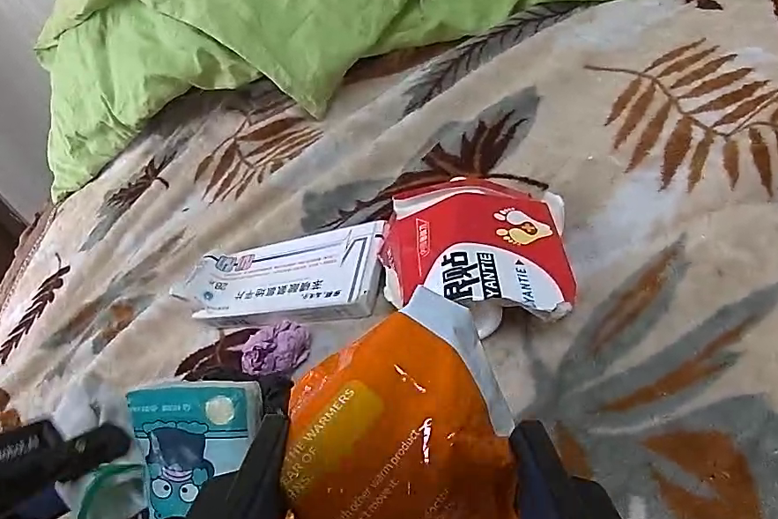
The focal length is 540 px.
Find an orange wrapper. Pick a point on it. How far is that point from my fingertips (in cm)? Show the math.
Where the fingertips would meet: at (403, 436), depth ~ 12.9 cm
Orange wrapper: at (396, 463), depth ~ 10.8 cm
Ahead = object depth - fingertip depth = 10.8 - 12.9 = -2.1 cm
Right of the fingertips ~ -0.2 cm
Down from the fingertips ~ 0.0 cm
Distance = sqrt(ahead**2 + right**2 + down**2) = sqrt((-2.1)**2 + (-0.2)**2 + 0.0**2) = 2.1 cm
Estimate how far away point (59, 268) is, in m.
0.505
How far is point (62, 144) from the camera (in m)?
0.581
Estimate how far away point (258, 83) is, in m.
0.508
